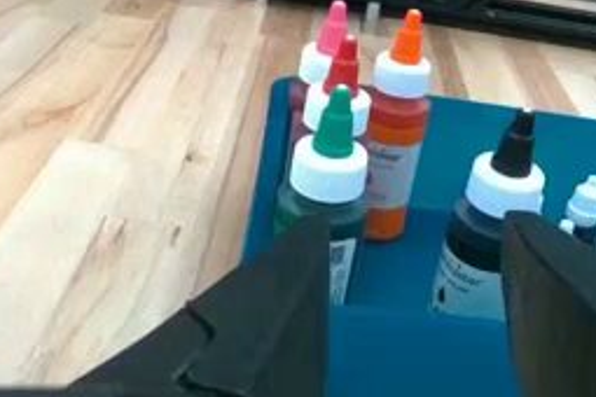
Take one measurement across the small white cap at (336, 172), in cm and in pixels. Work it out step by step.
Actual span ~ 2.7 cm
Endpoints: (291, 165), (365, 177)
Span in pixels = sqrt((365 - 291)**2 + (177 - 165)**2) = 75 px
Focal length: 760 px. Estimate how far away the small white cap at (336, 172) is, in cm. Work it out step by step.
Distance from the camera = focal length * actual span / span in pixels = 760 * 2.7 / 75 = 27.4 cm
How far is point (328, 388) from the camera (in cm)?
27.2
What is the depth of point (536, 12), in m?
0.811
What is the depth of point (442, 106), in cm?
42.0
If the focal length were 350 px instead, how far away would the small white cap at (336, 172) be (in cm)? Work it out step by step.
Distance from the camera = focal length * actual span / span in pixels = 350 * 2.7 / 75 = 12.6 cm
